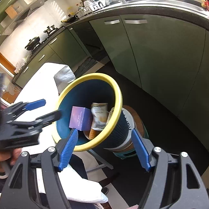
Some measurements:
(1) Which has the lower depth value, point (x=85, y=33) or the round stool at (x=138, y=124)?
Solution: The round stool at (x=138, y=124), it seems.
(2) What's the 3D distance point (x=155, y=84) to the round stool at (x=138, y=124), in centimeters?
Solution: About 32.4 cm.
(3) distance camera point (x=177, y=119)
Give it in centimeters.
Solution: Close to 64.3 cm.
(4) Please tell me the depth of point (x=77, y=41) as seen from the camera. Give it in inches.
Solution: Maybe 53.6 in.
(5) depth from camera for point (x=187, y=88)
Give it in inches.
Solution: 13.6 in.
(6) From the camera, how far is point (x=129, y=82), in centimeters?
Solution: Estimated at 101.5 cm.
